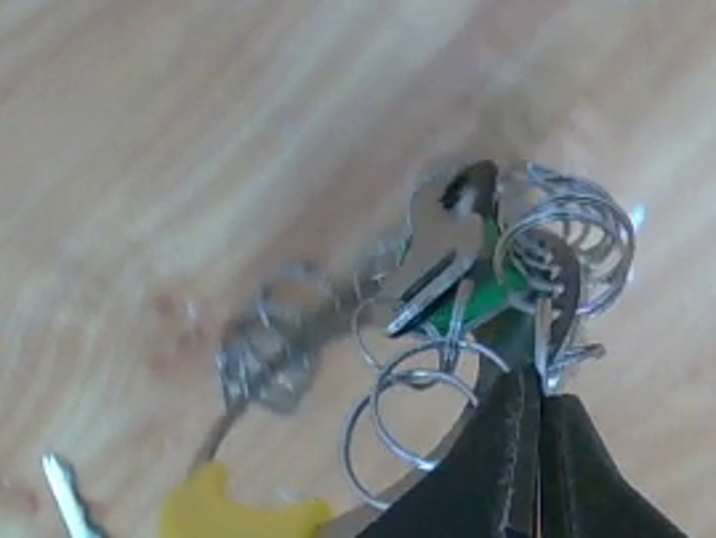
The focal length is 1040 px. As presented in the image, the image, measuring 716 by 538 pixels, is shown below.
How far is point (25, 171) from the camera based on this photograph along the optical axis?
282 mm

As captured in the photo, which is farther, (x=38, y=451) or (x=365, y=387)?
(x=38, y=451)

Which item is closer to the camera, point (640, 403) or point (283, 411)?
point (640, 403)

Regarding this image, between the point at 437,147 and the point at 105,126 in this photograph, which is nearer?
the point at 437,147

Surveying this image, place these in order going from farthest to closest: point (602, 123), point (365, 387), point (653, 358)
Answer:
point (365, 387) > point (653, 358) > point (602, 123)

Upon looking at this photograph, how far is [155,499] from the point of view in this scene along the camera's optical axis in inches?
12.63

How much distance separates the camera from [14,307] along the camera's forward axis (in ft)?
0.99

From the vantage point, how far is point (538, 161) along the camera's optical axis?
0.792 ft

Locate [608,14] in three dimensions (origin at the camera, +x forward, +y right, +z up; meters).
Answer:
(0.222, 0.054, 0.056)

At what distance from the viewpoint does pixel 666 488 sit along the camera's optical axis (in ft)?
0.89

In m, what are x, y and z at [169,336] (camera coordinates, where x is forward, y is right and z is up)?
(0.293, -0.050, -0.018)

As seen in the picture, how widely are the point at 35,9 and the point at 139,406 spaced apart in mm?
110

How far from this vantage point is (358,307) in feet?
0.87

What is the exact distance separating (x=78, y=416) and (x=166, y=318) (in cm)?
4.7

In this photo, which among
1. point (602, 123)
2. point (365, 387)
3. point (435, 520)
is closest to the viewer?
point (435, 520)

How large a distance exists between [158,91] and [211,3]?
2.7cm

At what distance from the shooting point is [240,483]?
1.016ft

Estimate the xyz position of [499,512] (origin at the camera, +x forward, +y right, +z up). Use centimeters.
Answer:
(9.4, 1.3, -2.2)

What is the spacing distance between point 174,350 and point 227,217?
0.04 meters

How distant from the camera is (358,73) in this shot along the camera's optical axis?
0.24 metres

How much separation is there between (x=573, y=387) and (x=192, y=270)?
4.07 inches

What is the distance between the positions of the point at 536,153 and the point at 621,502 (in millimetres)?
154

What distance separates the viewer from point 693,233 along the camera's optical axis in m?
0.24
